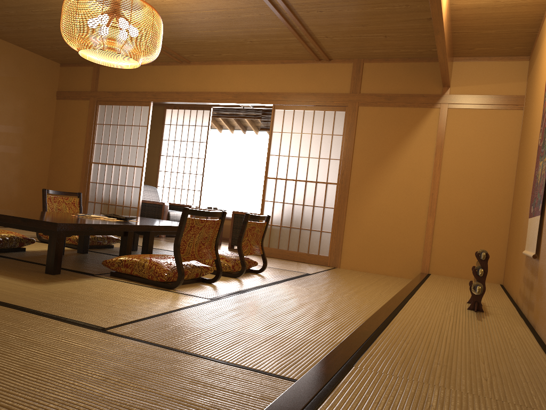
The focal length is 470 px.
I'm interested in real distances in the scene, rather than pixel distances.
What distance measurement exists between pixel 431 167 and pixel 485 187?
0.60 m

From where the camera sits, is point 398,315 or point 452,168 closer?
point 398,315

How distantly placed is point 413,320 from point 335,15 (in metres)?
3.15

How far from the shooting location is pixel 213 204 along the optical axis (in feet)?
49.8

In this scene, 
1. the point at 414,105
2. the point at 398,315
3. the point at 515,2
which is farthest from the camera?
the point at 414,105

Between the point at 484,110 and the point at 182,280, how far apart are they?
12.6ft

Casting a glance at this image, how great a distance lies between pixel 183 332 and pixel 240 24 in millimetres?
3839

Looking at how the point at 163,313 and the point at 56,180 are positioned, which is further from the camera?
the point at 56,180

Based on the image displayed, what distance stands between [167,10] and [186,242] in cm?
287

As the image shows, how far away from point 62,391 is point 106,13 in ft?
9.90

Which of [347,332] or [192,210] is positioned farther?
[192,210]

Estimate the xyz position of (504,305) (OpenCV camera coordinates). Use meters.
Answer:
(1.69, 0.67, 3.46)

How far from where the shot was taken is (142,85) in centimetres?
682

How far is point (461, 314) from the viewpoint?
9.47 feet

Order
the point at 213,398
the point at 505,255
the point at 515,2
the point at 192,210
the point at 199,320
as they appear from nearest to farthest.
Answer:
1. the point at 213,398
2. the point at 199,320
3. the point at 192,210
4. the point at 515,2
5. the point at 505,255

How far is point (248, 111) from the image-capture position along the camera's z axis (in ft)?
26.6

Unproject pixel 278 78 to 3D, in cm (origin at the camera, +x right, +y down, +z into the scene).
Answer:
(7, -173, 602)

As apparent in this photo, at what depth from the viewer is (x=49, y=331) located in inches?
75.2

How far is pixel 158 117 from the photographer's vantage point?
28.7ft

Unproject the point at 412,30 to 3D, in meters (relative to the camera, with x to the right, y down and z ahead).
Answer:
(1.37, -1.80, 4.64)

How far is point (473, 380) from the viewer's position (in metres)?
1.61

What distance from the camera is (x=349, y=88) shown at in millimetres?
5667

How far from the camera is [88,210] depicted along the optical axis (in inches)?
422
